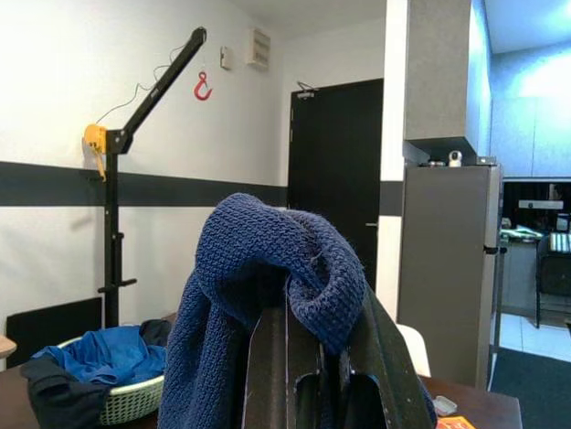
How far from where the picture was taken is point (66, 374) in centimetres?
65.2

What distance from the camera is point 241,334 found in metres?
0.089

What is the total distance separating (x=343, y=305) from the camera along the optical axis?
7.2 centimetres

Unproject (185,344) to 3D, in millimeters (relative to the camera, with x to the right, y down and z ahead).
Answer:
(-26, 34, 97)

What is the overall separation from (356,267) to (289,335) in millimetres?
20

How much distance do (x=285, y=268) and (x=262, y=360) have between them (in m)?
0.020

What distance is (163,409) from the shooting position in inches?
3.94

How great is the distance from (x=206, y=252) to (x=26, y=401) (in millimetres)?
946

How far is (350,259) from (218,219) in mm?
33

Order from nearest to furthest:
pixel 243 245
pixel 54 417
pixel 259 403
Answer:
pixel 259 403 → pixel 243 245 → pixel 54 417

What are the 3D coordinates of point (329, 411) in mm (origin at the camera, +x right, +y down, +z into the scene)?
(8, 36, 69)

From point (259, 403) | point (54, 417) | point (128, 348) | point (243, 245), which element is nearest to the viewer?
point (259, 403)

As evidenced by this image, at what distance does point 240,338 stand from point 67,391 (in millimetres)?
692

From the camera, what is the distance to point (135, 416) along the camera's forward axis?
707mm

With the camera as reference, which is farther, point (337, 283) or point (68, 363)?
point (68, 363)

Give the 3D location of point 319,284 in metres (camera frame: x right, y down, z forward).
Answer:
(0.007, 0.014, 0.076)

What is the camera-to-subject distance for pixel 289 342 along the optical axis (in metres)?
0.070

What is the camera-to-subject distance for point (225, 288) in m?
0.085

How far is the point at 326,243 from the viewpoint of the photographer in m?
0.081

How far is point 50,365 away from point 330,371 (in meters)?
0.771

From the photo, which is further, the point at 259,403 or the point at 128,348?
the point at 128,348

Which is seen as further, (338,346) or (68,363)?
(68,363)

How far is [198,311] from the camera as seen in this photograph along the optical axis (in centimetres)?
9.6
